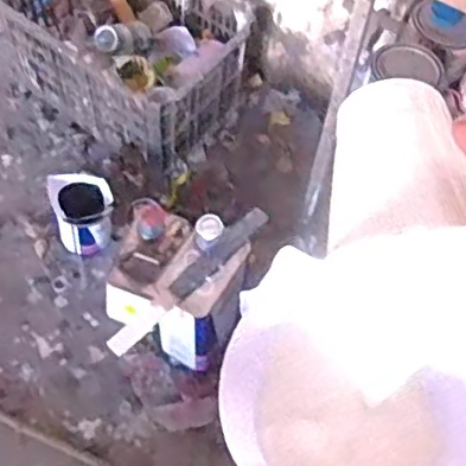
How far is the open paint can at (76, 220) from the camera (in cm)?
141.5
